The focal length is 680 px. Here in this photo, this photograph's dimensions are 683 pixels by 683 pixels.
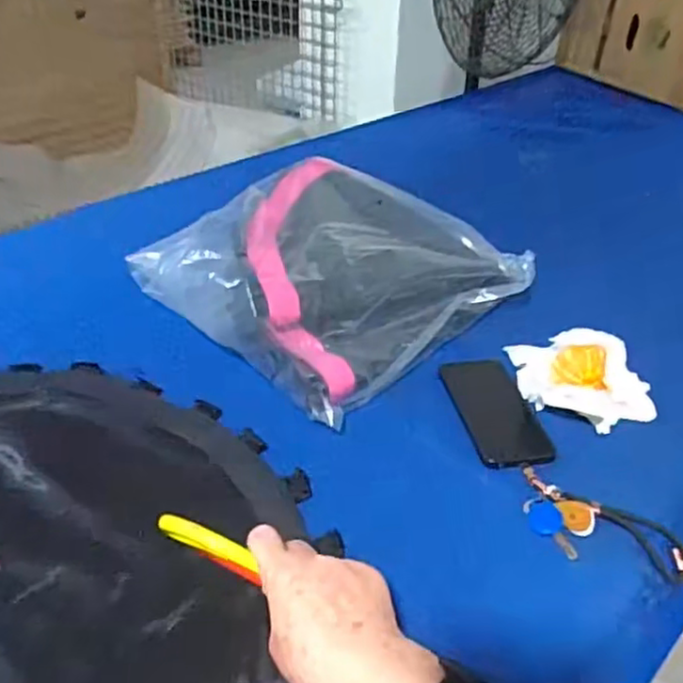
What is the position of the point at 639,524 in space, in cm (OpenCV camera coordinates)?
(27.5, 16.9, 63.0)

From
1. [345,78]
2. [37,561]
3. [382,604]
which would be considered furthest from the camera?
[345,78]

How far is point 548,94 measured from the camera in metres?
1.932

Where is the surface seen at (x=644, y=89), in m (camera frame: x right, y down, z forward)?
(0.814, -0.675, 1.828)

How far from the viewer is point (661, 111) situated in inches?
70.00

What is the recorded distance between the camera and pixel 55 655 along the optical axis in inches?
20.44

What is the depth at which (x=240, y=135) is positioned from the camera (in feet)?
7.327

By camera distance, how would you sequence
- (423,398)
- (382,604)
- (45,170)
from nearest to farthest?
(382,604), (423,398), (45,170)

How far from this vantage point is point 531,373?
2.553 feet

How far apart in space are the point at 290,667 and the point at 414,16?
1.896 m

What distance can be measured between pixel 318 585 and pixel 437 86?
186.2 centimetres

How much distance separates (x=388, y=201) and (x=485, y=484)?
0.467 metres

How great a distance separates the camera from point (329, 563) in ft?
1.524

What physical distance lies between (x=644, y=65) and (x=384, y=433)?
1.548m

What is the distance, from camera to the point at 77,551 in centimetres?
58.4

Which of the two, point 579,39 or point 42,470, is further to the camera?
point 579,39

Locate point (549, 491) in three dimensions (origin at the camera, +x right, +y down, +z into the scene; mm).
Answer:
(196, 141, 639)

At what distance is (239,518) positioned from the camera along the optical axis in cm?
62.0

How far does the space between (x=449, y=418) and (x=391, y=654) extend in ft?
1.166

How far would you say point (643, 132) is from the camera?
5.468ft

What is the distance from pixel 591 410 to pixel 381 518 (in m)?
0.256

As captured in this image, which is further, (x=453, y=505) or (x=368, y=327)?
(x=368, y=327)
